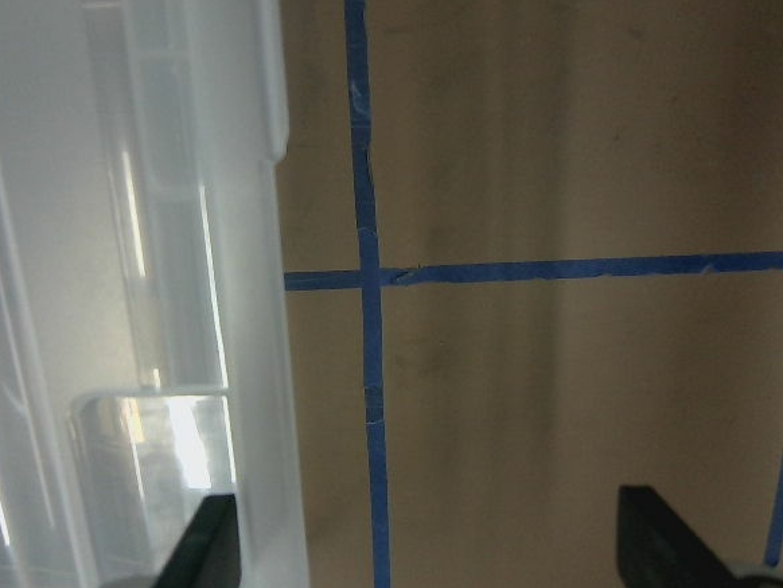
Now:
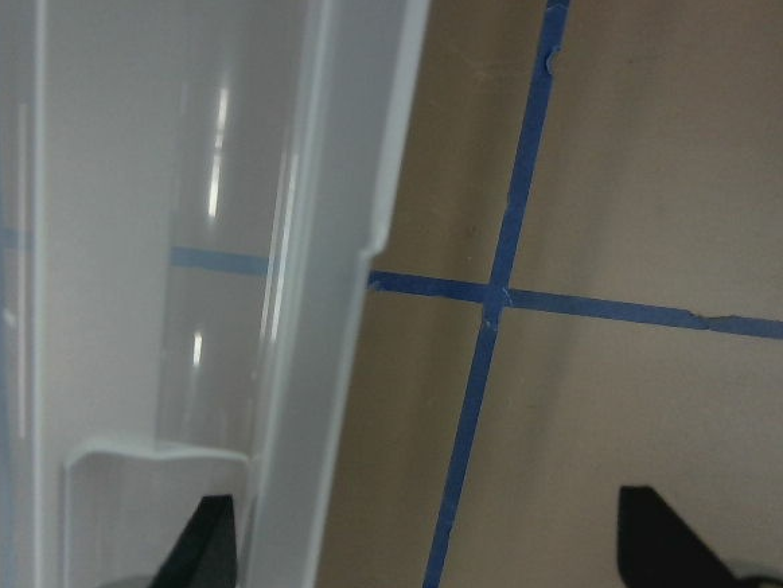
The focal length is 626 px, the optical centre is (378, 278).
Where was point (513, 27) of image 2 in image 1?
out of view
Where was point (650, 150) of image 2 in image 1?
out of view
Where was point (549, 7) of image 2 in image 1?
out of view
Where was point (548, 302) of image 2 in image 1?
out of view
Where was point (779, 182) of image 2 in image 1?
out of view
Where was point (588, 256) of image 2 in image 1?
out of view
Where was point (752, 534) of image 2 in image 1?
out of view
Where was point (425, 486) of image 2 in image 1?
[763, 459]
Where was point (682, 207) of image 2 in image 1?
out of view
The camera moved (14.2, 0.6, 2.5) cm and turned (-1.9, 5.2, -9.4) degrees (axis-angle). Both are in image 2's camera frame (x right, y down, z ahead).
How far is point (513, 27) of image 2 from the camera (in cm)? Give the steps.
In image 1: out of view, so can't triangulate
Depth ≈ 27.7 cm
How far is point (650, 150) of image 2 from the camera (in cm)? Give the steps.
In image 1: out of view, so can't triangulate
Depth ≈ 29.7 cm
